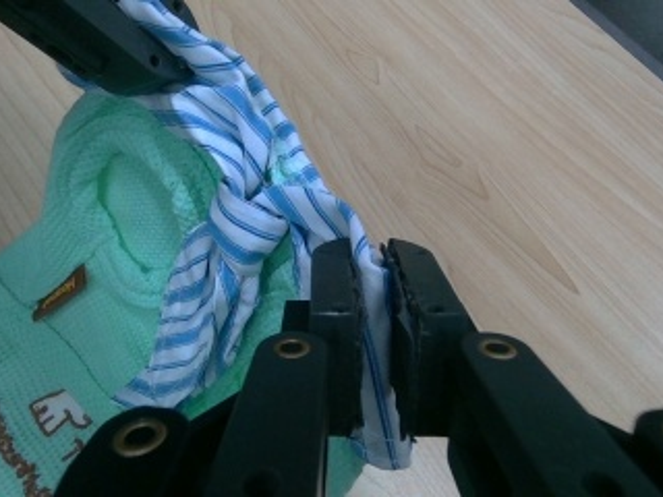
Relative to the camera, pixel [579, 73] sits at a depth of 0.31 meters.
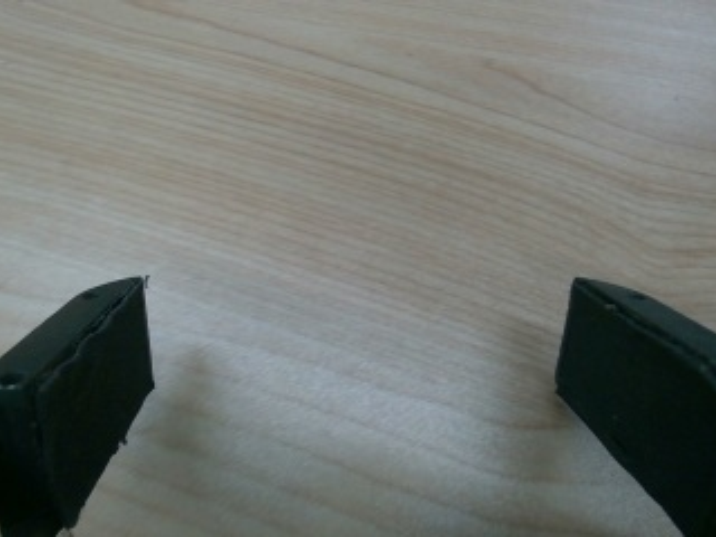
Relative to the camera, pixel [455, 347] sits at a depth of 0.11 meters.
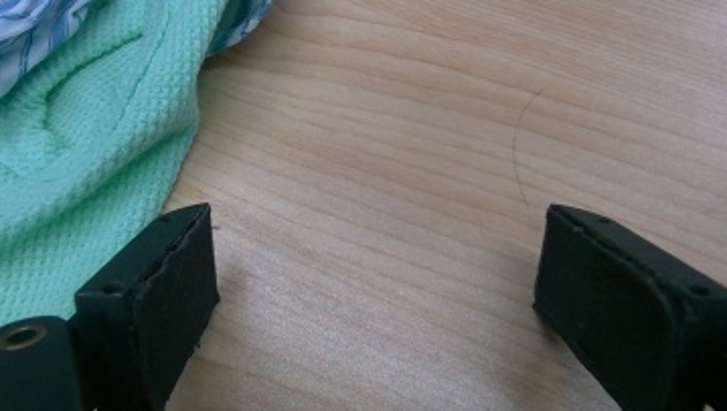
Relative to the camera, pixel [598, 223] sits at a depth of 0.08 meters.
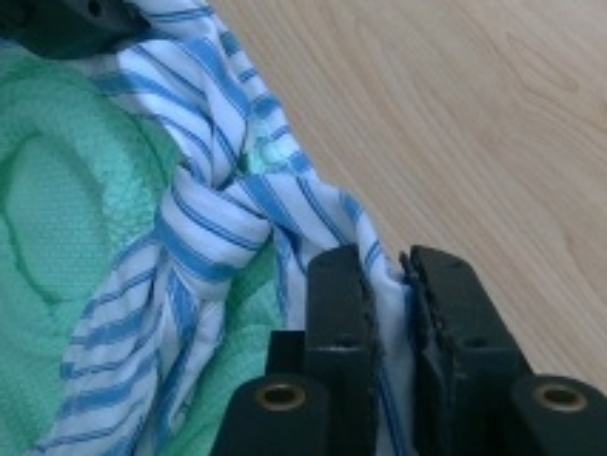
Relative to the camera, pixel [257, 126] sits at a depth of 0.10 meters.
